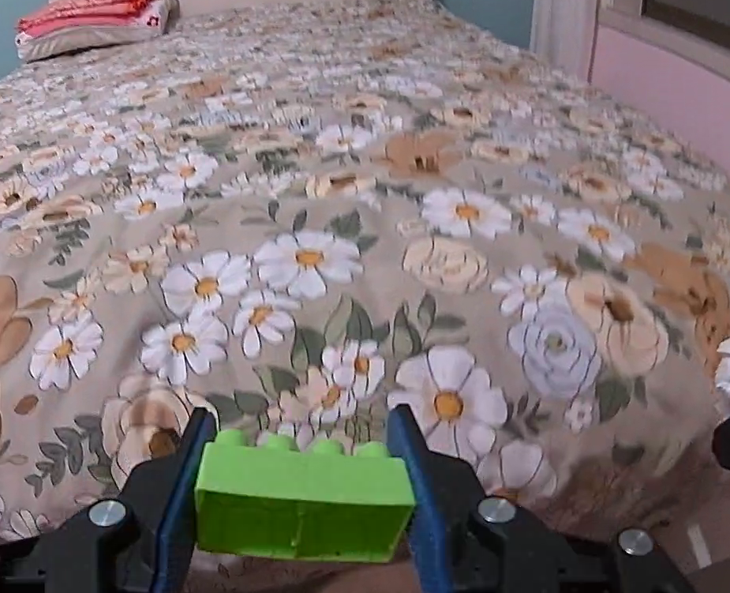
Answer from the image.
Q1. Please determine how far apart point (189, 349) and point (541, 354) are. Answer in meters.
A1. 0.229 metres

Q2. Compared with point (426, 27), is point (541, 354) farther from the camera? (Y/N)
A2. N.

Q3. I want to know how far point (189, 349) is from the camera. Answer in meters.
A3. 0.298 metres.

Q4. How much further away from here is point (274, 586) than point (357, 497)? Answer in meters.
A4. The gap is 0.252 metres.

